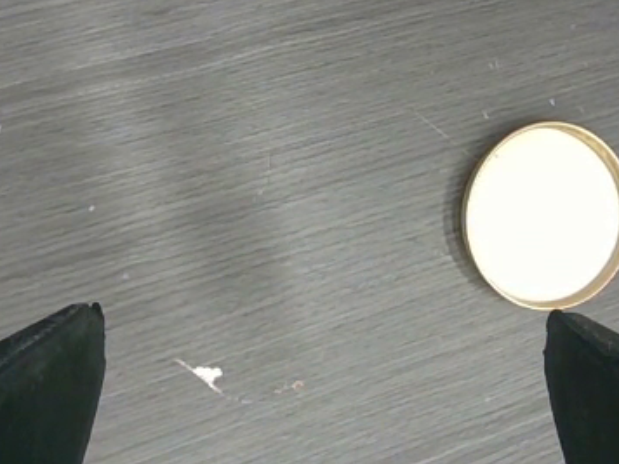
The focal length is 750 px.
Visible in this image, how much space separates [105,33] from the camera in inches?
11.70

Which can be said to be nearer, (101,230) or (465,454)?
(101,230)

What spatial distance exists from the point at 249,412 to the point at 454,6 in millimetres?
199

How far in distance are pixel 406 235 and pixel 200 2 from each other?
0.13 m

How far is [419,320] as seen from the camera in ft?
1.10

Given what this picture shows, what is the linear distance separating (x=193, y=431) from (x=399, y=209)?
0.423ft

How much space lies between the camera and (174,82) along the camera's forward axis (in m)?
0.30

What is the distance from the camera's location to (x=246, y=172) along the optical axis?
1.029ft

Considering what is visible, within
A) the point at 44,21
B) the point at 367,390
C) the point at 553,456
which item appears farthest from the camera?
the point at 553,456

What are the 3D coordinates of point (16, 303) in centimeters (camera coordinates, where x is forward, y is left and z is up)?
(29.6, 11.4, -2.8)

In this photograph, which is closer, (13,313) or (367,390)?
(13,313)

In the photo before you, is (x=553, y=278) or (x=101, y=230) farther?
(x=553, y=278)

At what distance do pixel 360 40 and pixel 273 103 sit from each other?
0.05 metres

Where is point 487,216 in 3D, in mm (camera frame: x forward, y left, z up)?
(337, -81, 7)

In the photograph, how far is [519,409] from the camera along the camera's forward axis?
35.0 cm

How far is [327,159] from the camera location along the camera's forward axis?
12.65 inches

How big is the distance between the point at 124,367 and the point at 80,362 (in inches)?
6.91

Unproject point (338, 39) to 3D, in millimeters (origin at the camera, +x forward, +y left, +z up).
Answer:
(319, -13, 82)

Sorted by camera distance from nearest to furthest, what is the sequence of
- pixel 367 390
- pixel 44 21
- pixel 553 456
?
pixel 44 21 → pixel 367 390 → pixel 553 456

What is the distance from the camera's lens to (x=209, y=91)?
0.31 meters

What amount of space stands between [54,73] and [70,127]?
0.02 m

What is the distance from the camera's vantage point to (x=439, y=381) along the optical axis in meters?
0.34

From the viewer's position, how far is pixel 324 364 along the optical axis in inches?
12.87
